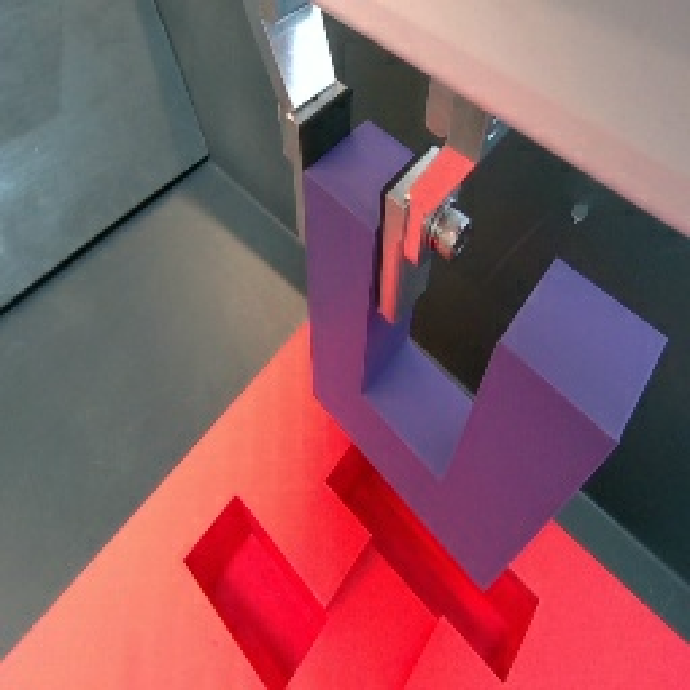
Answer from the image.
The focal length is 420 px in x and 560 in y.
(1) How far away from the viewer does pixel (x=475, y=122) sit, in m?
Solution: 0.096 m, roughly.
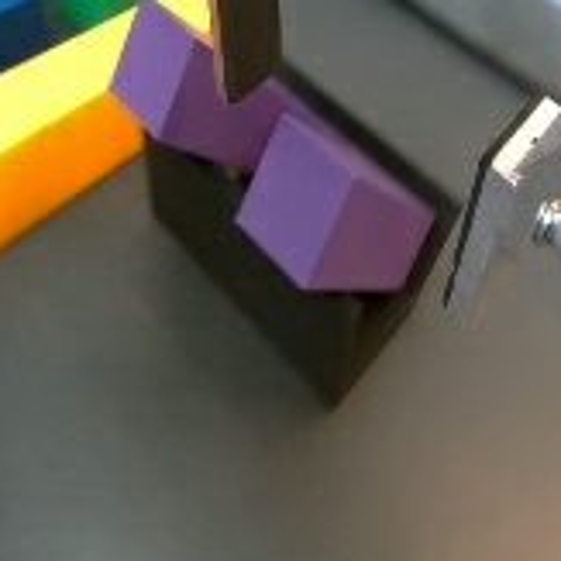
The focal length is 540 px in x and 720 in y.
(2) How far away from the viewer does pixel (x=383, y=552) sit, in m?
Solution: 0.198 m, roughly.
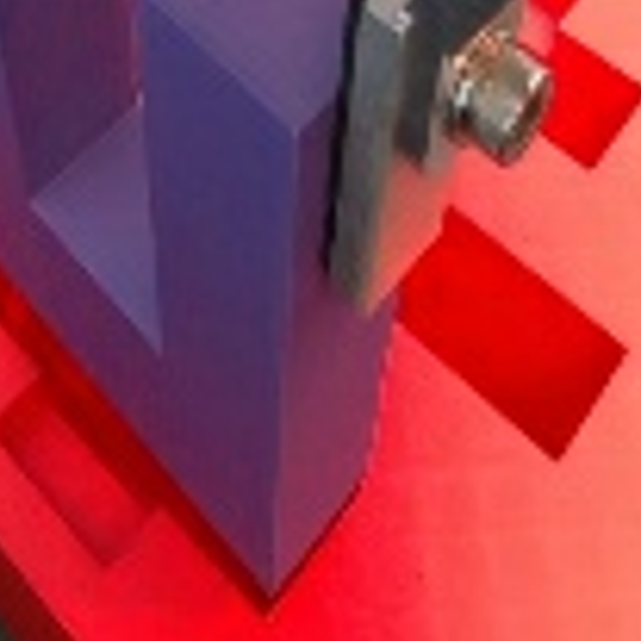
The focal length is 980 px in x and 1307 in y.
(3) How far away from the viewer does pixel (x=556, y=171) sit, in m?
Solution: 0.275 m, roughly.
